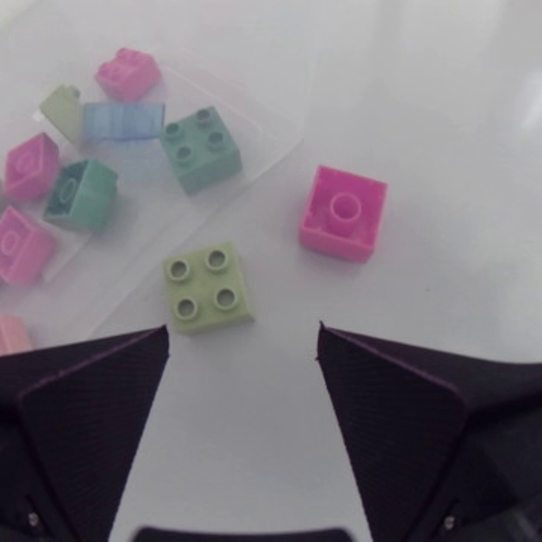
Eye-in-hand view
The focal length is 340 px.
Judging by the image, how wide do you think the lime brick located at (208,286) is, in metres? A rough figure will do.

0.03 m

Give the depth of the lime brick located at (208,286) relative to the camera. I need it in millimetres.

134 mm

